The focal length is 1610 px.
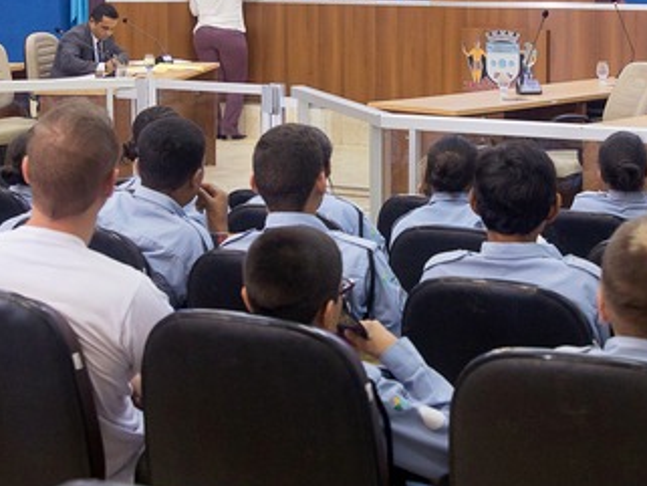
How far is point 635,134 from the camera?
537 centimetres

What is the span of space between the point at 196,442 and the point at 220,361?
16 centimetres

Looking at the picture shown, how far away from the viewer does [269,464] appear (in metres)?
2.42

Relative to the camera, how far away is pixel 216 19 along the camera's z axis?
38.7ft

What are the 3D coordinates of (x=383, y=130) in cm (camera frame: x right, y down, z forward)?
(23, -43, 608)

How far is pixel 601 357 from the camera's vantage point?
2116mm

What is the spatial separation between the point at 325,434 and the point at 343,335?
0.32 m

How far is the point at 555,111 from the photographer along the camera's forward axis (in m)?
8.66

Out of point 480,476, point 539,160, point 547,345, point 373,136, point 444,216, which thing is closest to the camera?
point 480,476

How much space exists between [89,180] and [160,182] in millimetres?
1249

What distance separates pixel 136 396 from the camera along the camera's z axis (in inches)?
105

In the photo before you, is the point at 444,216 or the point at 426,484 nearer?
the point at 426,484

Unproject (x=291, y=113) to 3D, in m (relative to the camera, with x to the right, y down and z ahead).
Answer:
(-0.14, -0.57, 7.07)

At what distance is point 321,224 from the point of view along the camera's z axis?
12.3ft

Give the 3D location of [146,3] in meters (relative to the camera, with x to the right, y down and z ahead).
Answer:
(-1.32, -1.78, 11.95)

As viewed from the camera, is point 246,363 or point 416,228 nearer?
point 246,363

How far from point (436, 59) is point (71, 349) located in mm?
8796

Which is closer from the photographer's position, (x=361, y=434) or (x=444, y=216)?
(x=361, y=434)

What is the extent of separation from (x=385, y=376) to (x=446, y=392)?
0.10 metres

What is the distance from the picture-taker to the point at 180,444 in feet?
8.12

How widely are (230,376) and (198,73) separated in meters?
7.93

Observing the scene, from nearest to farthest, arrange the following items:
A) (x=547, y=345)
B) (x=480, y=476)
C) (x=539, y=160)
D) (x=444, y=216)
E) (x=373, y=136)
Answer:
(x=480, y=476)
(x=547, y=345)
(x=539, y=160)
(x=444, y=216)
(x=373, y=136)

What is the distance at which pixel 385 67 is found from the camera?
11369 mm
